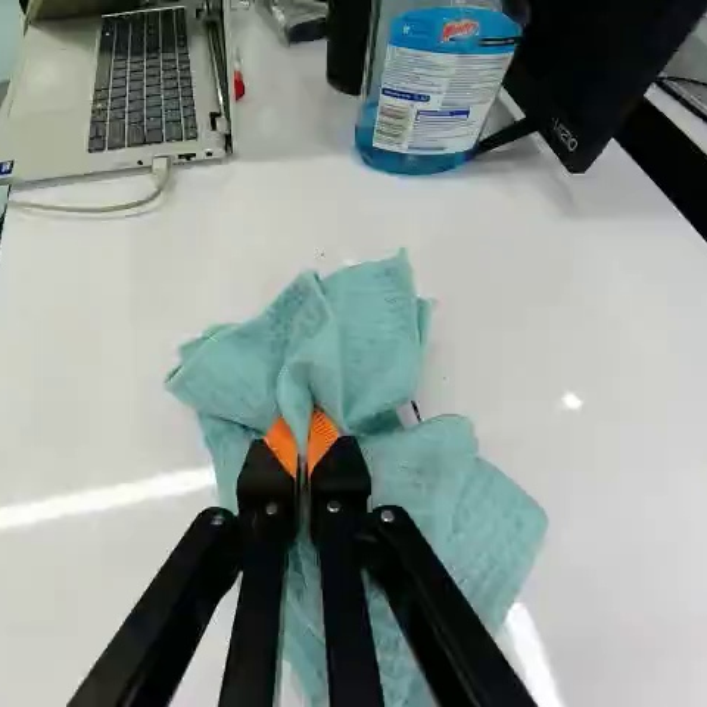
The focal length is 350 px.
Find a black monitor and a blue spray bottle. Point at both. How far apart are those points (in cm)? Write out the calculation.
Black monitor: at (589, 55), depth ≈ 23.9 cm
Blue spray bottle: at (439, 55), depth ≈ 24.5 cm
Difference across the image ≈ 10.6 cm
Depth difference = 24.5 - 23.9 = 0.6 cm
Straight-line distance = √(difference across the image² + depth difference²) = √(10.6² + 0.6²) = 10.6 cm
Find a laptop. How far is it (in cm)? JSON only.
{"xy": [121, 84], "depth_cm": 36.2}
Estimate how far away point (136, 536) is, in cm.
19.6
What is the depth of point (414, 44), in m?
0.243
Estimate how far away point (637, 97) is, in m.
0.224
